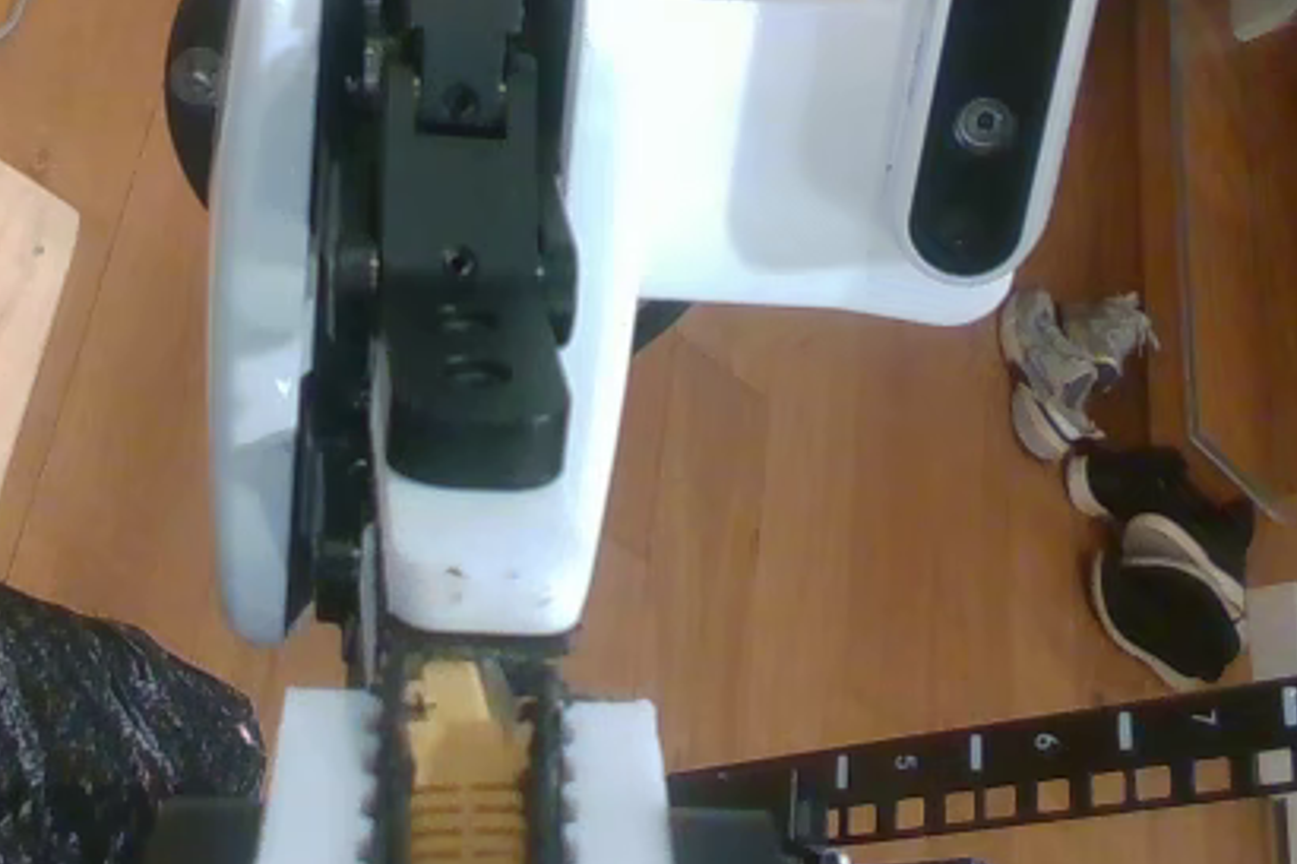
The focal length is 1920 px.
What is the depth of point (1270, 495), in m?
3.023
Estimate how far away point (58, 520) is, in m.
1.656
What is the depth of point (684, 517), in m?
2.256
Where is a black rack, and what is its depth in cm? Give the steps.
Location: (1096, 742)
Edges: (1070, 712), (1083, 819)
Size in pixels = sqrt((1083 - 1070)^2 + (819 - 712)^2) = 108 px
Actual size: about 2.8 cm
Distance from the camera = focal length * actual size / size in pixels = 1920 * 2.8 / 108 = 49.8 cm
